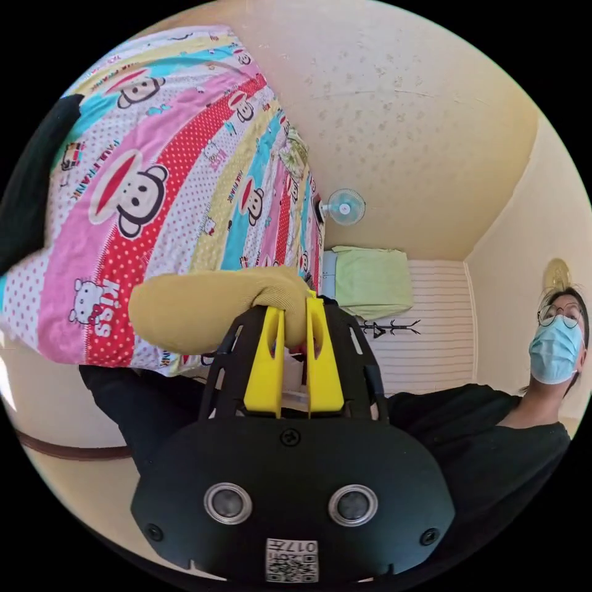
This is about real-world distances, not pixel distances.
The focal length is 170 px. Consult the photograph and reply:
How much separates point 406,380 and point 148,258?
323.9cm

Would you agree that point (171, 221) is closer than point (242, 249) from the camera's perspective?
Yes

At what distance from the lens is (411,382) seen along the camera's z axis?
7.561 ft

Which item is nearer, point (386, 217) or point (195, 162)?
point (195, 162)

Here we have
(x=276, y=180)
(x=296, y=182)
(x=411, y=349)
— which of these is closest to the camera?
(x=276, y=180)

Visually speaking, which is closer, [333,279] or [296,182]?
[296,182]

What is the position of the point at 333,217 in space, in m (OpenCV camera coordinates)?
(0.360, -0.875, 1.663)

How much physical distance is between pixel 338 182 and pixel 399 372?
2.82m

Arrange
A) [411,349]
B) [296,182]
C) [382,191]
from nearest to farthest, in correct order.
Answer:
[296,182] < [382,191] < [411,349]

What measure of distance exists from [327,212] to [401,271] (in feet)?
5.30

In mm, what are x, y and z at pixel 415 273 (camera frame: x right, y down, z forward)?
(2103, -512, 2673)

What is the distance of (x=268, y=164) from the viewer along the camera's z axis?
0.79m

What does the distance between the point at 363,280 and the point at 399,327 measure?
0.98 m

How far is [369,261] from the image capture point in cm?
253.8

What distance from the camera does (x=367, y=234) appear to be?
2.33 m

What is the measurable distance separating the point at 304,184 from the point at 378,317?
6.991ft

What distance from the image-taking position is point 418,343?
2413 mm

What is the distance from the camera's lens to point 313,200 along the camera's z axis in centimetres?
154.5

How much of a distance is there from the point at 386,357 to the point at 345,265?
5.291ft

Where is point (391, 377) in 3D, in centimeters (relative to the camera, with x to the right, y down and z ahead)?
(149.7, 121.2, 242.0)

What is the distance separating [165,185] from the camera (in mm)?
314

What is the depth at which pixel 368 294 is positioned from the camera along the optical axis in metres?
2.43

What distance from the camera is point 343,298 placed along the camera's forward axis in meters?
2.44
